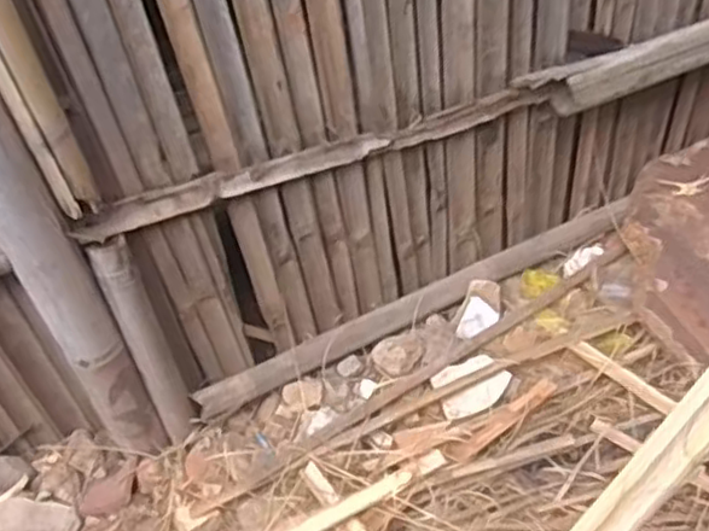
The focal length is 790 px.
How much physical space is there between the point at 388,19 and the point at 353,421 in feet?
1.717

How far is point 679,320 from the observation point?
115.5 centimetres

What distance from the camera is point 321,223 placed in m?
1.099

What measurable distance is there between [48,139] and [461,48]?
0.534m

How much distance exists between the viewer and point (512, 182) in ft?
4.061

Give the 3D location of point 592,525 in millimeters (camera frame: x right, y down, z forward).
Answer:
(80, 89, 261)

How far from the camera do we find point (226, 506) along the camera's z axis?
3.376 feet

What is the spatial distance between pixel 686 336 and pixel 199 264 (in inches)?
27.36

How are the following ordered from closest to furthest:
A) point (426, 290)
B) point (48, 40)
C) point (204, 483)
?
point (48, 40), point (204, 483), point (426, 290)

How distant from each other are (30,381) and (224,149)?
16.42 inches

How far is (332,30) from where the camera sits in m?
0.962

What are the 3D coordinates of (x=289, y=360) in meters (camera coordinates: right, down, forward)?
(-0.097, 0.141, 1.136)

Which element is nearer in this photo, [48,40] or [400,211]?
[48,40]

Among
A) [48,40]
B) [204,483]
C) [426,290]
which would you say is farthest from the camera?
[426,290]

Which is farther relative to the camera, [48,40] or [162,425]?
[162,425]

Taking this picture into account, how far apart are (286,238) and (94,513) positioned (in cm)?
46.1

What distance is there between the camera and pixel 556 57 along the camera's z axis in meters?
1.134

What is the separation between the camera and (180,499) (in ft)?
3.451

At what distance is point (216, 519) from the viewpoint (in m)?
1.012

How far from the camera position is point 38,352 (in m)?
1.023

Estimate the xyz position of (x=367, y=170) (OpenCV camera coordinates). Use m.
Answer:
(0.016, -0.124, 1.085)

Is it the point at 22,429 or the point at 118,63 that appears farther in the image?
the point at 22,429

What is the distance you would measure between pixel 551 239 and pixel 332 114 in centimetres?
49.1
